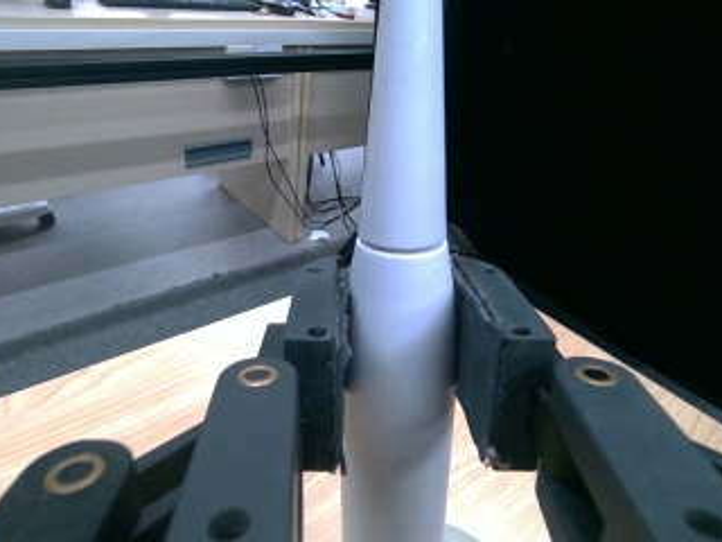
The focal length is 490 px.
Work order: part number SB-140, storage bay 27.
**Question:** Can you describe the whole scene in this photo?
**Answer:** A dark robot gripper holds a smooth, pale, tapered cylinder with a seam around it, above a light wood-grain surface. Behind it are a grey floor, an office desk with items on top, and some loose black cables. The right side of the background is mostly black.

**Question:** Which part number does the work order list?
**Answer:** SB-140

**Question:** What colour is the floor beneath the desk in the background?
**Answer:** Grey

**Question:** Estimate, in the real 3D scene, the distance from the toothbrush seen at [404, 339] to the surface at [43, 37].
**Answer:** 1.11 meters

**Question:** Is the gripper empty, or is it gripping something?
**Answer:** It is gripping something between its two jaws.

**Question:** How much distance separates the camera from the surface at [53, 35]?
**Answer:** 0.91 meters

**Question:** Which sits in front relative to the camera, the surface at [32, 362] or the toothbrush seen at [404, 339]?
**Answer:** The toothbrush seen at [404, 339]

